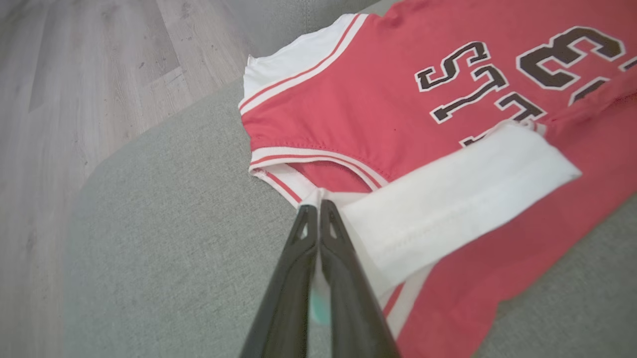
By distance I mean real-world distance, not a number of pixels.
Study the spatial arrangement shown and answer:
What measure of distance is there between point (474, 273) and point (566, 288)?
0.163ft

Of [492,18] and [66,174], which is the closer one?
[492,18]

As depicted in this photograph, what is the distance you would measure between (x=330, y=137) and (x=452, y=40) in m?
0.14

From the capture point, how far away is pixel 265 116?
0.21 m

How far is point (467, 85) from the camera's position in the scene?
179mm

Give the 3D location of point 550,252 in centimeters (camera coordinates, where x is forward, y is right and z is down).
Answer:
(13.1, 13.1, 3.6)

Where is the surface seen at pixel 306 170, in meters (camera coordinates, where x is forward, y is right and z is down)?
(0.181, -0.008, -0.014)

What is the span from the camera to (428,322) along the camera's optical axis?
13.0cm

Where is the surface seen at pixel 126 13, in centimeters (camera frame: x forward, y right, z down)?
(116.7, -96.9, -89.2)

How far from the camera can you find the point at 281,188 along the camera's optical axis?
18.4 centimetres

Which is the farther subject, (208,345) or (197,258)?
(197,258)

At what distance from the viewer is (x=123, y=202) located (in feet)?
0.74

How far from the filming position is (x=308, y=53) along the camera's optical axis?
0.25m

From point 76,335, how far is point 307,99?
0.28 m

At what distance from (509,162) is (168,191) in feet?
0.81

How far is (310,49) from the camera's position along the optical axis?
251mm

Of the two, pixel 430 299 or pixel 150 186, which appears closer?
pixel 430 299

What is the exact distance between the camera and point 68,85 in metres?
1.00

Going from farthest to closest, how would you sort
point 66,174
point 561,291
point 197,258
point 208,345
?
1. point 66,174
2. point 197,258
3. point 208,345
4. point 561,291

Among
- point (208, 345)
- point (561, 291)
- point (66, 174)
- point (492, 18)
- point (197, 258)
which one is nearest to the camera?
point (561, 291)

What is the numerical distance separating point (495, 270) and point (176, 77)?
3.477 ft

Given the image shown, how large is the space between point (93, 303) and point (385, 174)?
258 millimetres

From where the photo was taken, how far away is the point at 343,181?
171mm
